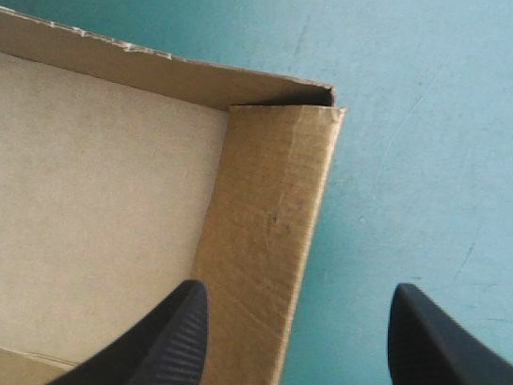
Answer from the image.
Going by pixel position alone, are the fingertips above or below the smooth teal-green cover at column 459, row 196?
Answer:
In the image, the fingertips are below the smooth teal-green cover at column 459, row 196.
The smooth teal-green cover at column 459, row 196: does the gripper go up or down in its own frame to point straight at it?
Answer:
Shift down.
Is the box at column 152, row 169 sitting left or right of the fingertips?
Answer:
I'd say left.
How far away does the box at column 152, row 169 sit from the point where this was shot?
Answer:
About 28.3 cm from the camera.
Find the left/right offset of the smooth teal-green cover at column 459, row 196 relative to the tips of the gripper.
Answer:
That's 10.0 cm to the right.
